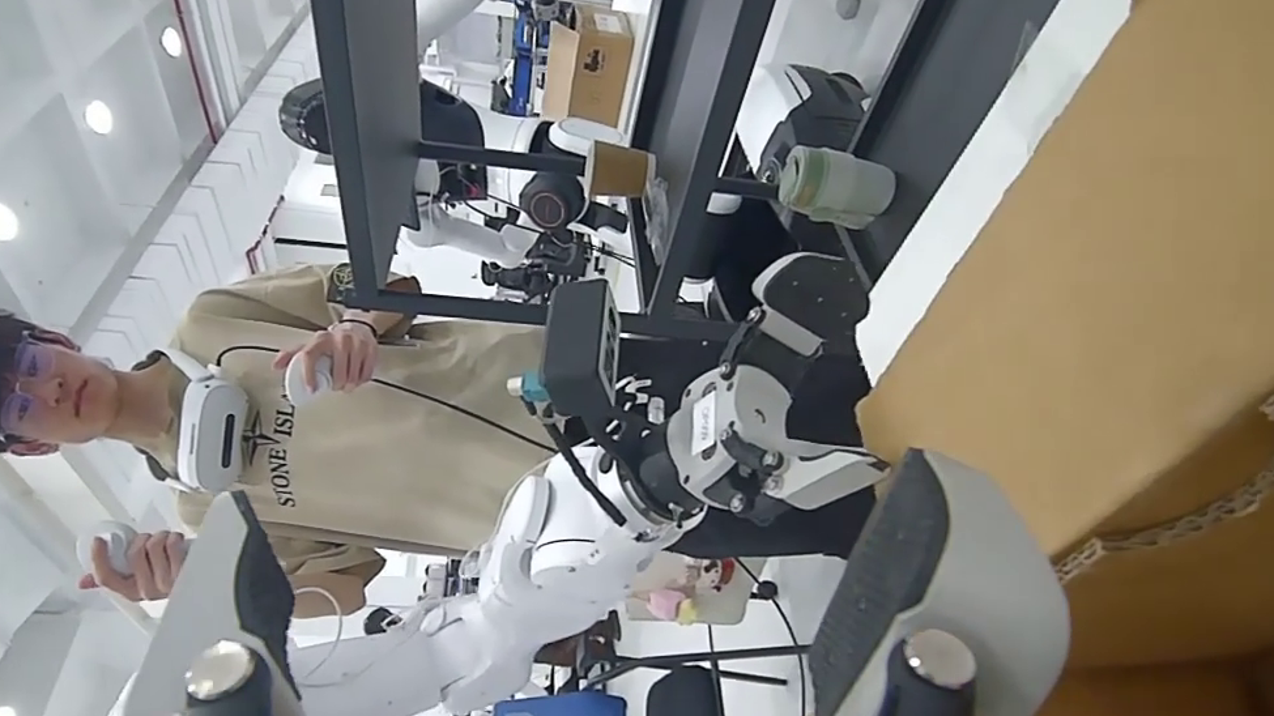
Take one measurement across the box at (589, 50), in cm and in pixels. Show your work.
True size ≈ 28.1 cm
Edges: (581, 119), (595, 8)
Size in pixels = sqrt((595 - 581)^2 + (119 - 8)^2) = 112 px
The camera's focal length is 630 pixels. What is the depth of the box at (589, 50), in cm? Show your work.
Depth = focal length * true size / size in pixels = 630 * 28.1 / 112 = 158.1 cm
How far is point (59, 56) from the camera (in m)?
3.42
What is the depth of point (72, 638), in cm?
377.8
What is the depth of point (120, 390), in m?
0.79
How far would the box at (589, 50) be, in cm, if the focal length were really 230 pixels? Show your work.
Depth = focal length * true size / size in pixels = 230 * 28.1 / 112 = 57.7 cm
